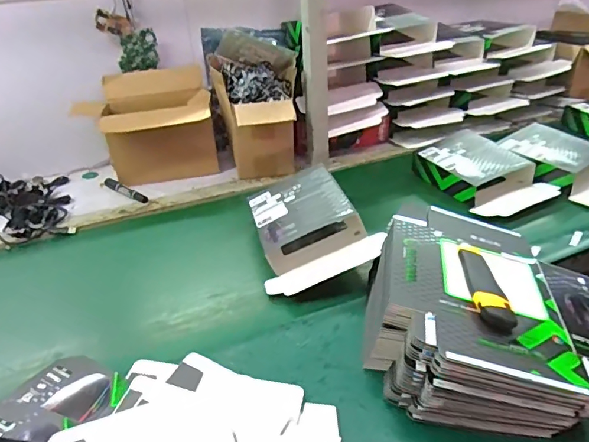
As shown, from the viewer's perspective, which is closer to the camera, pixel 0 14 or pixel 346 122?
pixel 346 122

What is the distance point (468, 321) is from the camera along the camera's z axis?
20.85 inches

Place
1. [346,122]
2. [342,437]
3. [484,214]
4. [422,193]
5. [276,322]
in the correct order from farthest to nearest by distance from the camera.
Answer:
[346,122] > [422,193] > [484,214] > [276,322] > [342,437]

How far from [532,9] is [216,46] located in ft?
3.168

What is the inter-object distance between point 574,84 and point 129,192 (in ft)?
4.003

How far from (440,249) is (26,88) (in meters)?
1.391

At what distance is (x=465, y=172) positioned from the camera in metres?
0.931

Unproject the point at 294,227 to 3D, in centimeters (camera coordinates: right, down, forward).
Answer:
(0.0, 1.1, 74.3)

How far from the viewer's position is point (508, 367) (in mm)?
476

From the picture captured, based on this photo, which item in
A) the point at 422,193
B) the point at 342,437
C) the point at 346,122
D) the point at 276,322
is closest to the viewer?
the point at 342,437

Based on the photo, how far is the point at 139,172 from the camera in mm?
1026

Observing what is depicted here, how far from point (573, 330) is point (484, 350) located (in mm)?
149

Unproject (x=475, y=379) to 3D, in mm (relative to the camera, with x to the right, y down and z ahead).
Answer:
(187, 163, 479)

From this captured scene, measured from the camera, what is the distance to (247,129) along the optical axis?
0.987 m

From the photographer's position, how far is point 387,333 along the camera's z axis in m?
0.548

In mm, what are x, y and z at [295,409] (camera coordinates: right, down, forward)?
(1, 214, 529)

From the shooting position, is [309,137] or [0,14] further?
[0,14]

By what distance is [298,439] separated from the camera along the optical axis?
0.491 metres

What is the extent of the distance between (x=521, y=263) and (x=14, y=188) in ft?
3.387

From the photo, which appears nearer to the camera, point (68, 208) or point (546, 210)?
point (546, 210)

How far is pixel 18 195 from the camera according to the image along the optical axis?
1029 mm

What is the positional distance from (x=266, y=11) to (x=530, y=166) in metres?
0.698

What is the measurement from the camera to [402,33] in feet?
3.671
